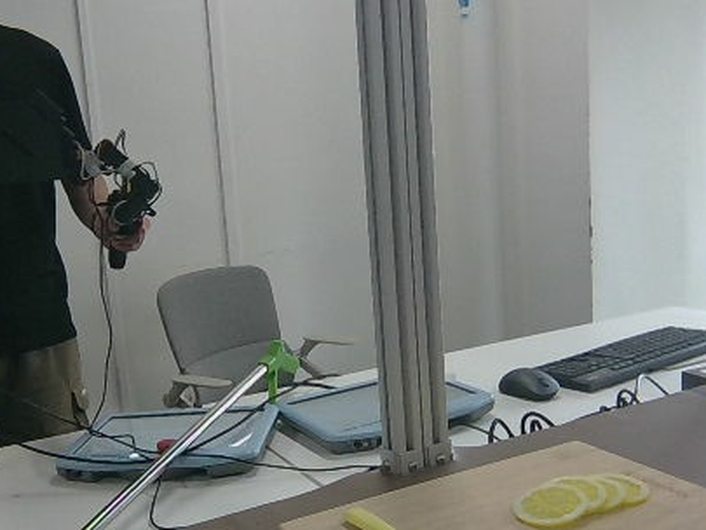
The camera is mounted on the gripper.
Q: The spot at (30, 101): more than 70 cm from the lens or not?
A. No B. Yes
A: B
Q: I want to know how far the spot at (218, 77) is from the camera.
A. 271 cm B. 409 cm
A: A
Q: How far away does the spot at (44, 321) sit from the point where this was shot?
A. 237 cm B. 156 cm
A: B
Q: What's the camera depth reading for the spot at (260, 283)?
A. 81 cm B. 142 cm C. 251 cm D. 444 cm
A: C
Q: So how far away from us is the spot at (551, 354) in this picture?
A. 163 cm B. 311 cm
A: A
